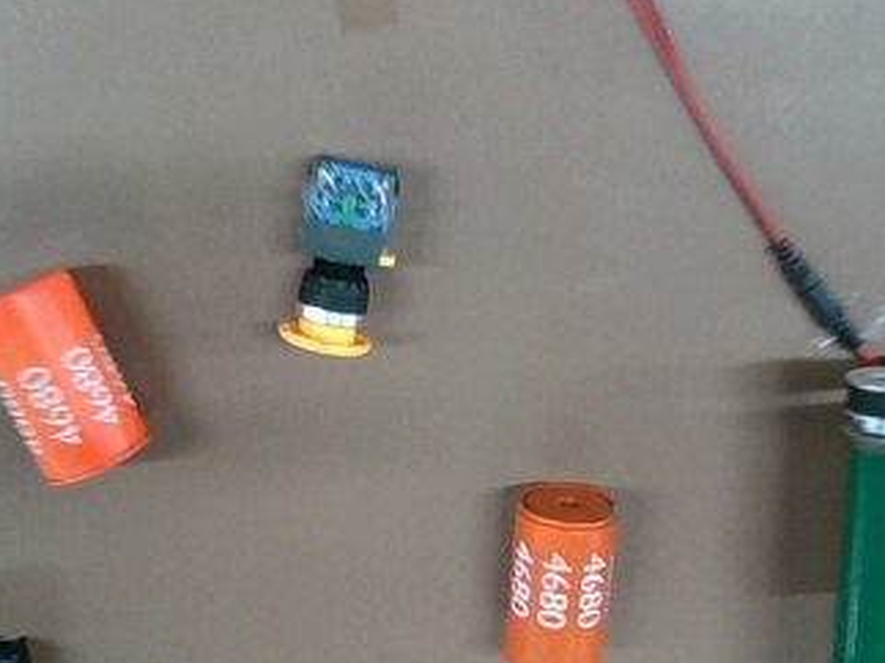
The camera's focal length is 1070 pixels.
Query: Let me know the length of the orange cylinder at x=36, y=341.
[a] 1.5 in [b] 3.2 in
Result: [b] 3.2 in
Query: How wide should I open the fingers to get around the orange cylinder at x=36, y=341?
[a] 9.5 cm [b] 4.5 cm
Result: [b] 4.5 cm
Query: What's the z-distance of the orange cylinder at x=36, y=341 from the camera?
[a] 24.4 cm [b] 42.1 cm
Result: [b] 42.1 cm
